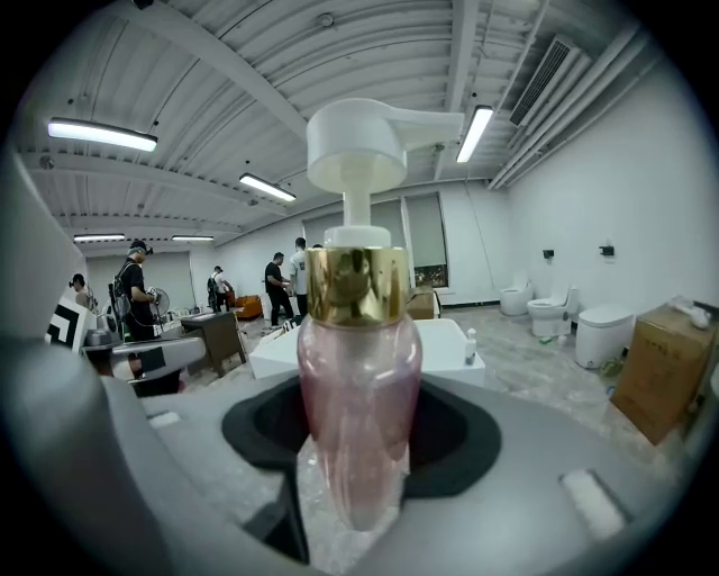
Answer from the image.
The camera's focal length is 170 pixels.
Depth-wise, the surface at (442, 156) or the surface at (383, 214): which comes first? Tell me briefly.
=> Looks like the surface at (442, 156).
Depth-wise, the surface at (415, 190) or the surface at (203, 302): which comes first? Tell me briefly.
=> Looks like the surface at (415, 190).
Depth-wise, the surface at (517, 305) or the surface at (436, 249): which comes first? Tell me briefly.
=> Looks like the surface at (517, 305).
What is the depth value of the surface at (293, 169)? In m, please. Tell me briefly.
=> Roughly 2.5 m.
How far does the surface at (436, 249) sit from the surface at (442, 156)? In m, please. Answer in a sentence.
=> My estimate is 1.9 m.
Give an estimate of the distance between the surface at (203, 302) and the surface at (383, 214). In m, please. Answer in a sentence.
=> The distance is about 6.6 m.
